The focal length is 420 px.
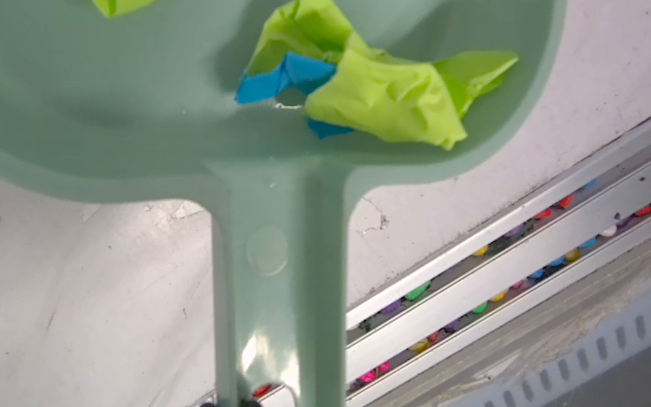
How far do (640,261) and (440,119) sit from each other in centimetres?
19.7

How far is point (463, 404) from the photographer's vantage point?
0.25 m

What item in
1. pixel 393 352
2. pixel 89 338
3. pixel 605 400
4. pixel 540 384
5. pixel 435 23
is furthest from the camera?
pixel 605 400

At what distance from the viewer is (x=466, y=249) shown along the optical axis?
8.19 inches

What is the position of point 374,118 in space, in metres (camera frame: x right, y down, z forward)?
(0.010, -0.018, 0.099)

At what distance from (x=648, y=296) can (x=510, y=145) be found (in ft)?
0.44

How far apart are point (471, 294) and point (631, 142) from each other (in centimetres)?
8.9

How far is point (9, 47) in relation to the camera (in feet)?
0.27

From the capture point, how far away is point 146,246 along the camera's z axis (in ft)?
0.49

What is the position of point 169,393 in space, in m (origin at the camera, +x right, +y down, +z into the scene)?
(-0.072, 0.081, 0.182)

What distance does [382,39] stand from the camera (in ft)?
0.40

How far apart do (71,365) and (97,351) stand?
0.043 ft

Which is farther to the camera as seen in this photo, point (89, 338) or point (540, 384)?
point (540, 384)

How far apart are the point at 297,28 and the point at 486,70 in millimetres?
47

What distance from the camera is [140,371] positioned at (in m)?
0.17

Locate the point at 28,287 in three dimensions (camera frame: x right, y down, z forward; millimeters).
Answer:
(-112, 30, 139)

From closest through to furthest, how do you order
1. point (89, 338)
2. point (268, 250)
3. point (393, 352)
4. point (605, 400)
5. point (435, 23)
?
1. point (268, 250)
2. point (435, 23)
3. point (89, 338)
4. point (393, 352)
5. point (605, 400)

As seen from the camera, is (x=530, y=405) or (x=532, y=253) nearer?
(x=532, y=253)

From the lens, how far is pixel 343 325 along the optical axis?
3.62 inches

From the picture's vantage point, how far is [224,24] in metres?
0.10

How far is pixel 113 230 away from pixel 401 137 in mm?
106

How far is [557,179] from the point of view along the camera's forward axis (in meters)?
0.21

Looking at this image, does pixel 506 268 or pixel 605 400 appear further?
pixel 605 400
